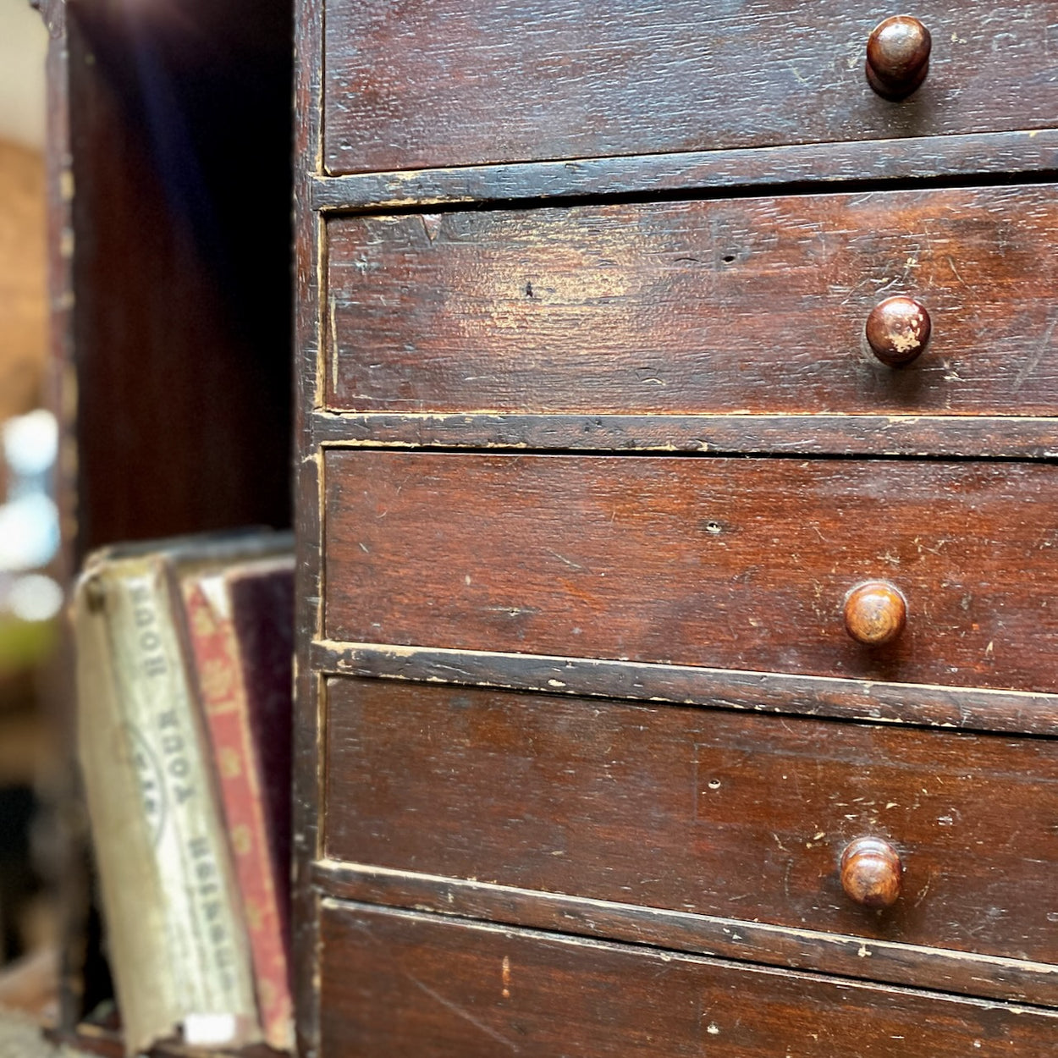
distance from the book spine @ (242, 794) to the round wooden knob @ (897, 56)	35.6 centimetres.
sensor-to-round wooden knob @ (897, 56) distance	40.3 centimetres.
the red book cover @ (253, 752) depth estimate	52.9 centimetres.
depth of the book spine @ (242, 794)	52.9 centimetres.
